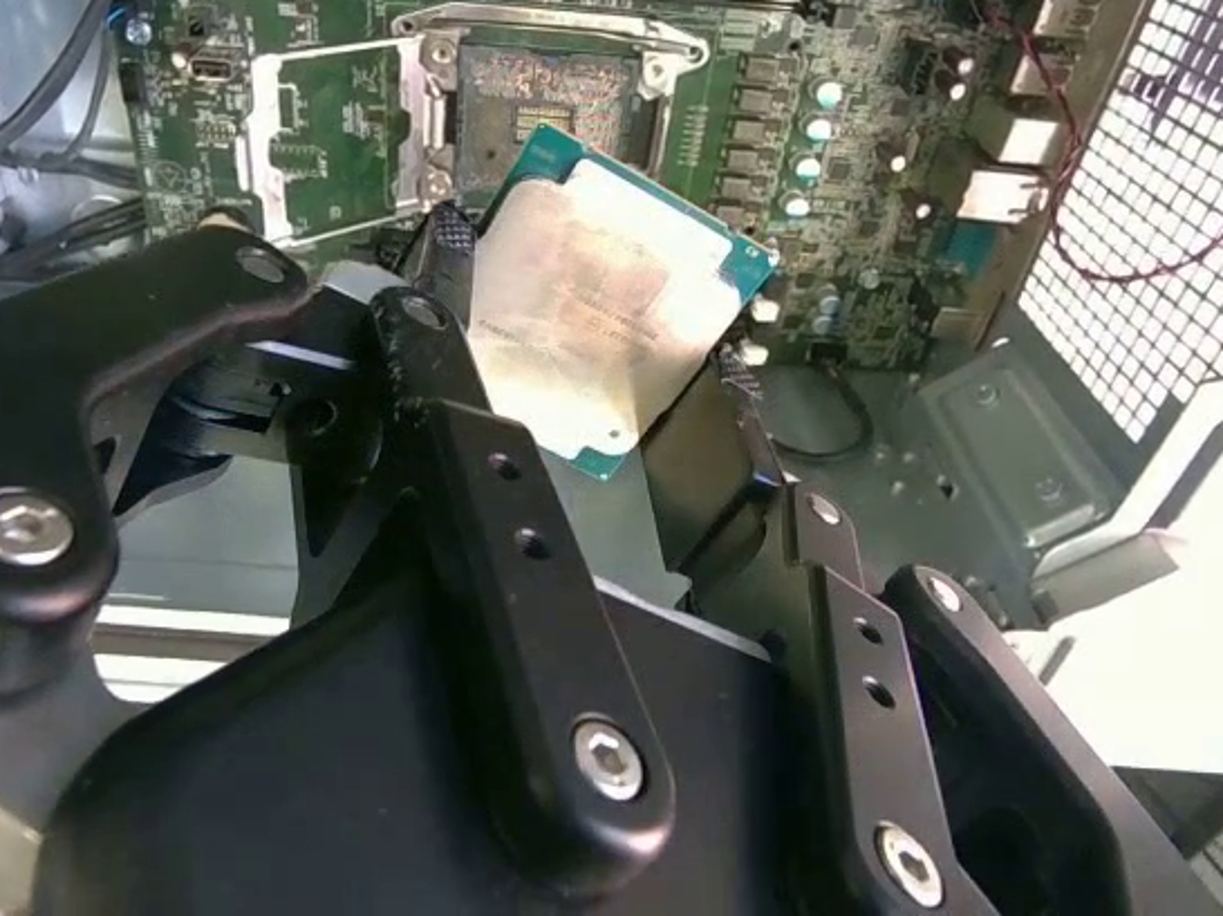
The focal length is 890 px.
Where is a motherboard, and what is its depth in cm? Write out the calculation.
Location: (749, 19)
Opposite edges: (128, 104), (1049, 104)
Size in pixels = 1049 − 128 = 921 px
Physical size ≈ 30.0 cm
Distance = focal length × physical size ÷ size in pixels = 890 × 30.0 ÷ 921 = 29.0 cm
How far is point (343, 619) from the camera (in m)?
0.072
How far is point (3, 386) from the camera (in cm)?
7.1
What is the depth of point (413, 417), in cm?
9.1
